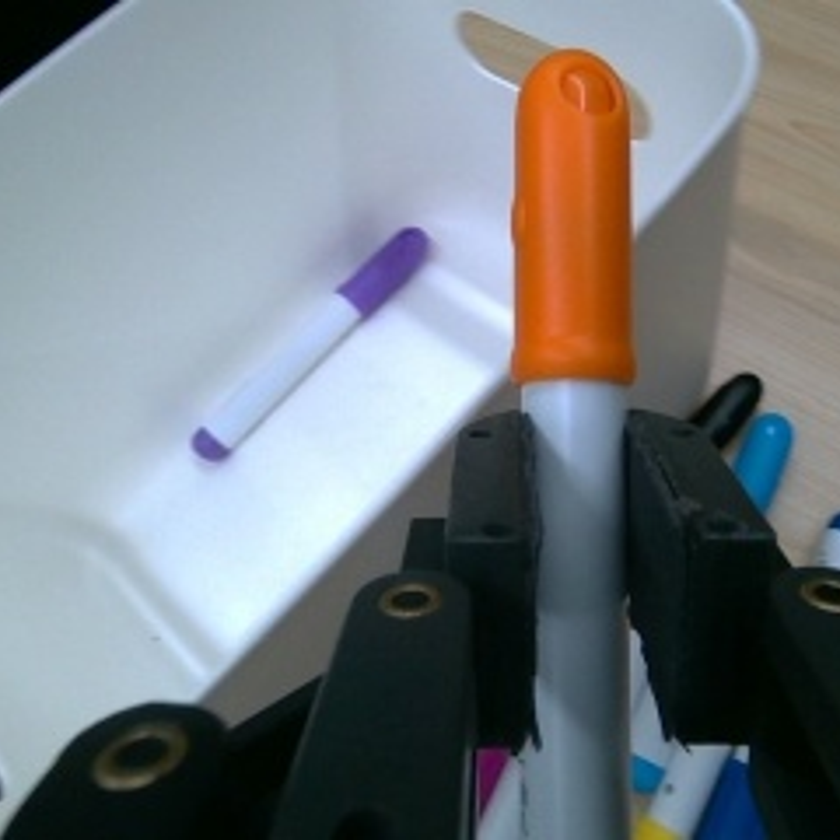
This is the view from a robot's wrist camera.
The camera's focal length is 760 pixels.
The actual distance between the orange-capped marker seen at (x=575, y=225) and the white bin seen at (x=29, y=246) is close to 22 cm.
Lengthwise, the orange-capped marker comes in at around 4 cm.
